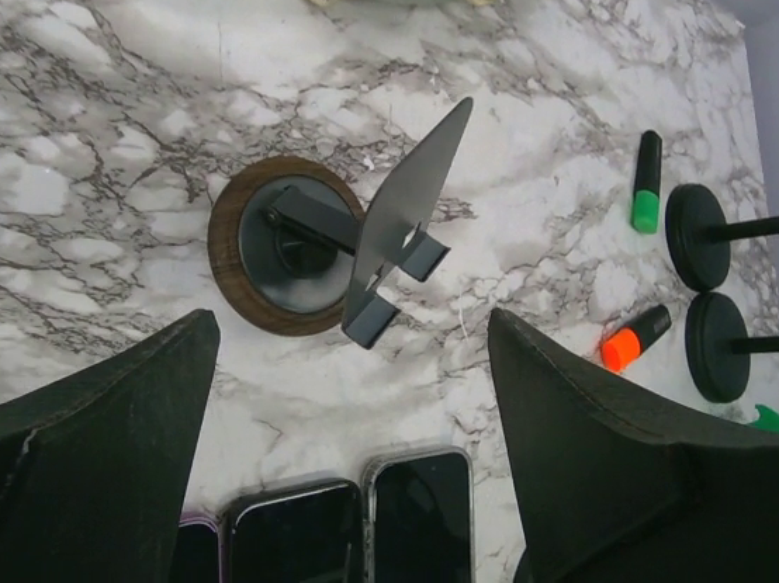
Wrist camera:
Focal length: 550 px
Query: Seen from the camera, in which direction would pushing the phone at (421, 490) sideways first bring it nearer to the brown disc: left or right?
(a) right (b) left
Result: b
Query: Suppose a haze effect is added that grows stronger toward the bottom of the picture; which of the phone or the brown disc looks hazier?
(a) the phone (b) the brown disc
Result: a
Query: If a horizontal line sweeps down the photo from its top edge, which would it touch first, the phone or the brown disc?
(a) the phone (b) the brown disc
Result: b
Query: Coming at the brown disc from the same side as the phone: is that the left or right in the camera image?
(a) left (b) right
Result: b
